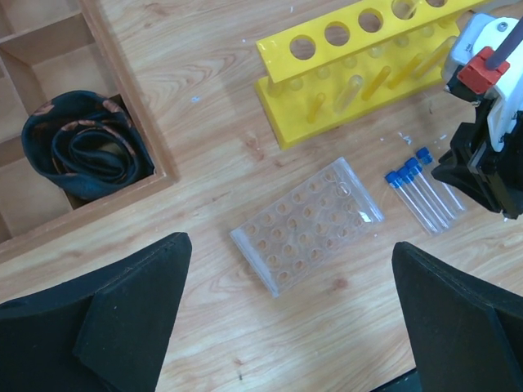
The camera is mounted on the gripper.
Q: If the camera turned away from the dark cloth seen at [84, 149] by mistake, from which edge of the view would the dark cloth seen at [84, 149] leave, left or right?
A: left
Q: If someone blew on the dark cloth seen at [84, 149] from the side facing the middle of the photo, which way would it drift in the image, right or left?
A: left
